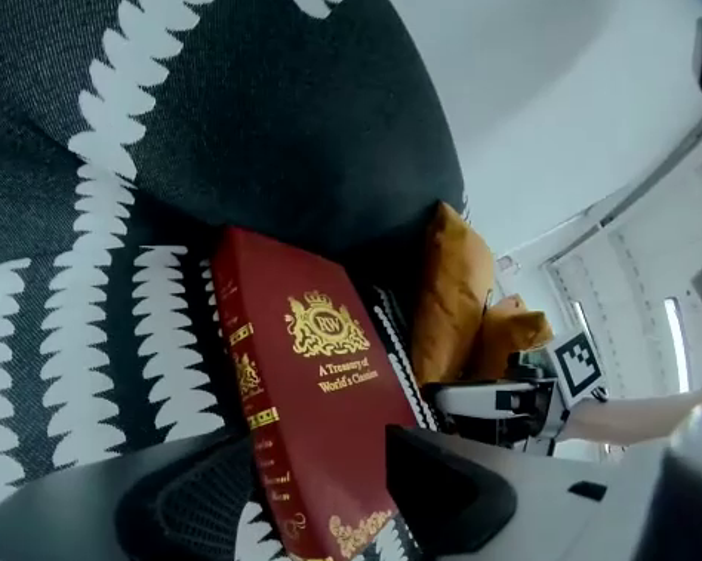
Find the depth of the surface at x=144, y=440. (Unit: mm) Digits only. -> 77
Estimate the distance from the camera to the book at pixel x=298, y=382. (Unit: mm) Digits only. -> 139
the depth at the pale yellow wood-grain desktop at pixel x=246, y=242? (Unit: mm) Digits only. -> not in the image
